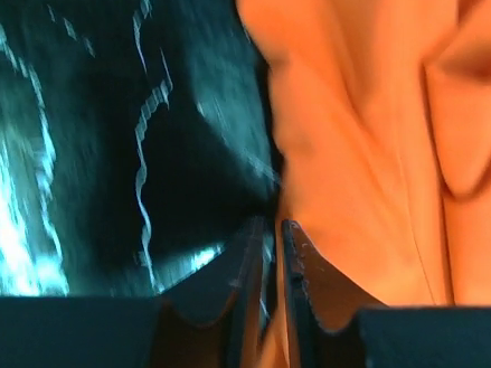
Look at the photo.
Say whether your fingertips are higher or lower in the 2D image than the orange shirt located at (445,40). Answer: In the 2D image, the fingertips appear lower than the orange shirt located at (445,40).
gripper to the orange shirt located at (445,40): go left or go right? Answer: Right!
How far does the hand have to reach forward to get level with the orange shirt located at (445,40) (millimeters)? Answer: 51 millimeters in the pointing direction.
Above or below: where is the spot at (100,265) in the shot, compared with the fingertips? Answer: In the shot, the spot at (100,265) is below the fingertips.
